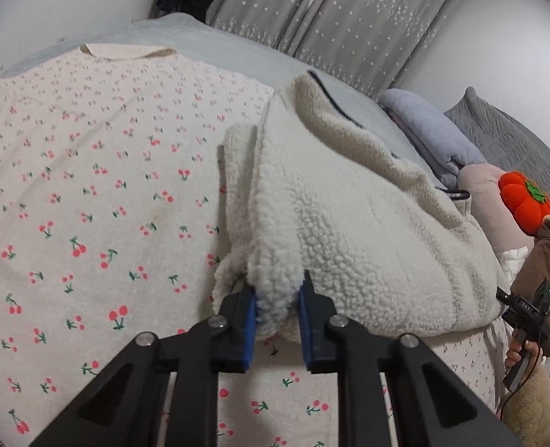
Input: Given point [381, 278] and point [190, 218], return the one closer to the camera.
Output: point [381, 278]
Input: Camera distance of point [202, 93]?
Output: 32.9 centimeters
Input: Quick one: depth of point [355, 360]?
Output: 6.0 centimeters
